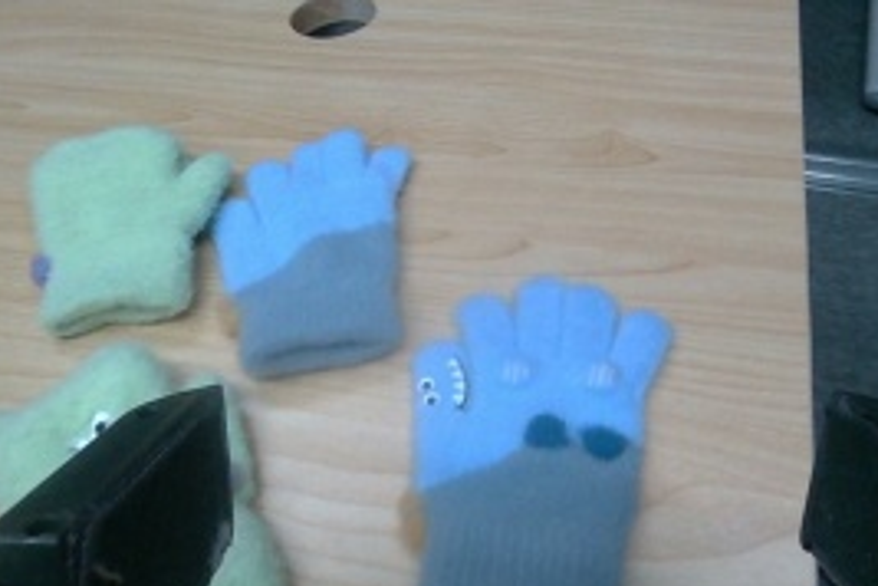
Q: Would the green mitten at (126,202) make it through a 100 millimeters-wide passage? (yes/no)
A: Yes.
